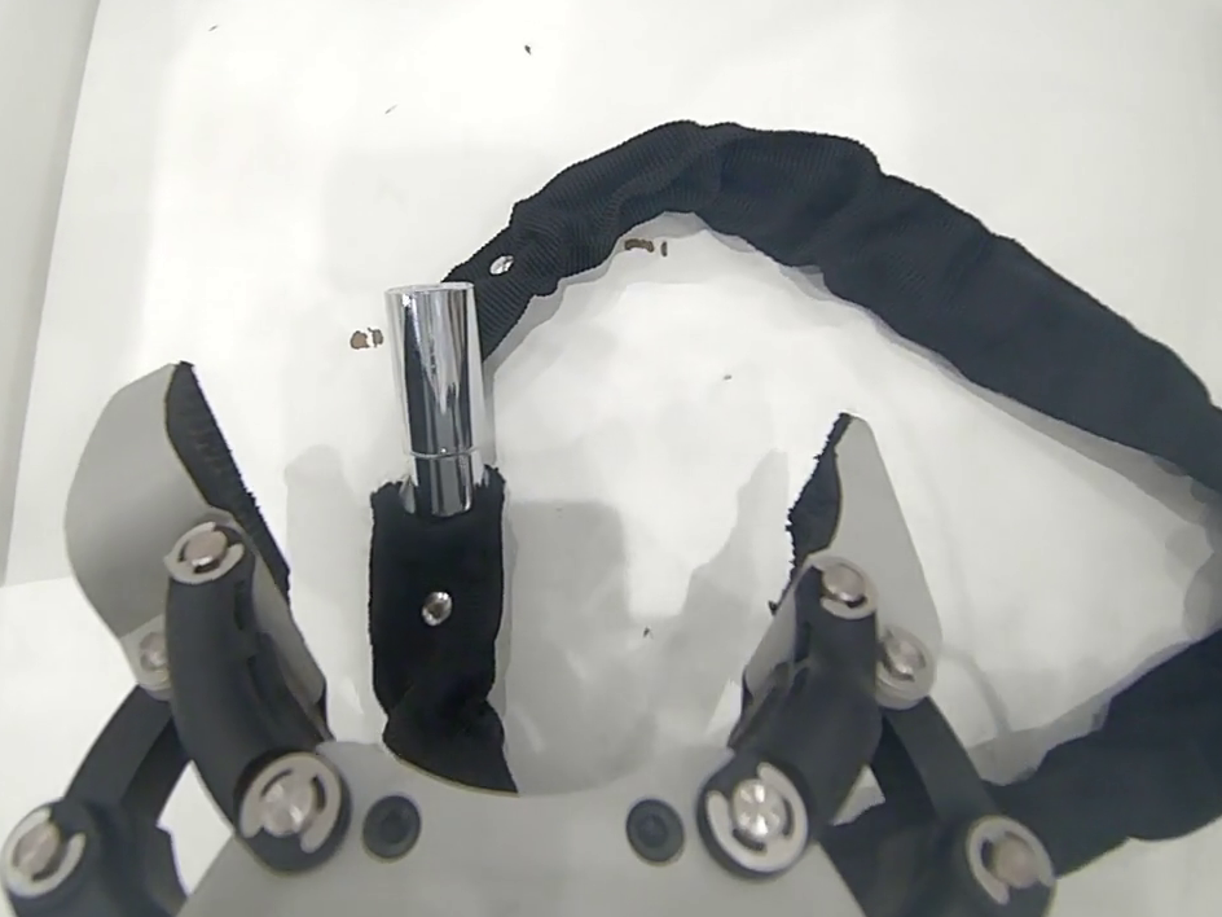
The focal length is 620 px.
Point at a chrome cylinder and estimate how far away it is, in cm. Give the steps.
Pixel: (435, 355)
Endpoints: (430, 286), (450, 514)
Apparent size = sqrt((450 - 430)^2 + (514 - 286)^2) = 229 px
Real size: about 4.8 cm
Distance from the camera = focal length * real size / apparent size = 620 * 4.8 / 229 = 13.0 cm
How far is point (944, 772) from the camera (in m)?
0.071
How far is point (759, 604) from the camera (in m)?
0.146
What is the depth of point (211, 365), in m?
0.178
